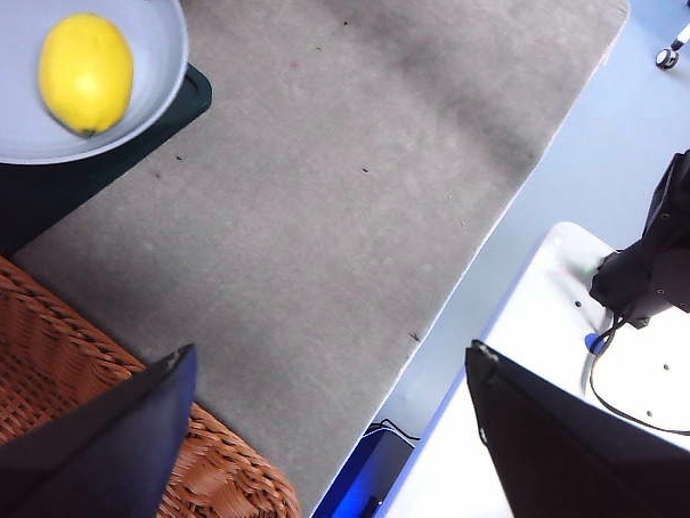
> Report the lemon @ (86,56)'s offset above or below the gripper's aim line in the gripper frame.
Shift 0.075 m up.
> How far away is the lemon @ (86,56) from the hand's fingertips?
That's about 0.351 m.
